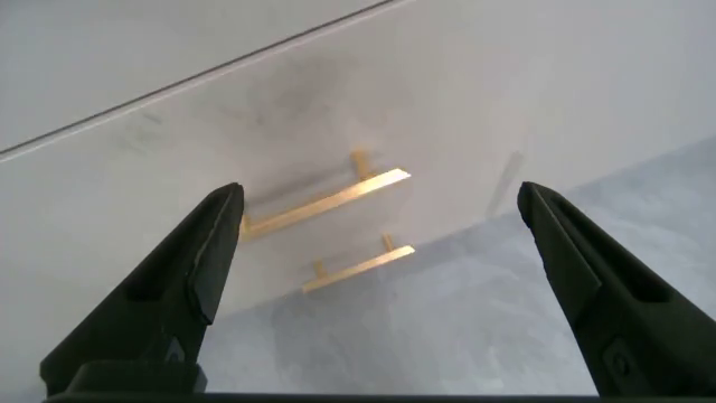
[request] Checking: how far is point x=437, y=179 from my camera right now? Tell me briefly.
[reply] 15.9 in, roughly.
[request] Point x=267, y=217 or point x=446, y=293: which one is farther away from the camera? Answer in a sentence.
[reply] Point x=446, y=293, it's more distant.
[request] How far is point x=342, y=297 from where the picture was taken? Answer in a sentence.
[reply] It's 28.1 in away.
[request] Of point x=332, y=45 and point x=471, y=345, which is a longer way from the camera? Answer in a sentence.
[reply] Point x=471, y=345, it's more distant.
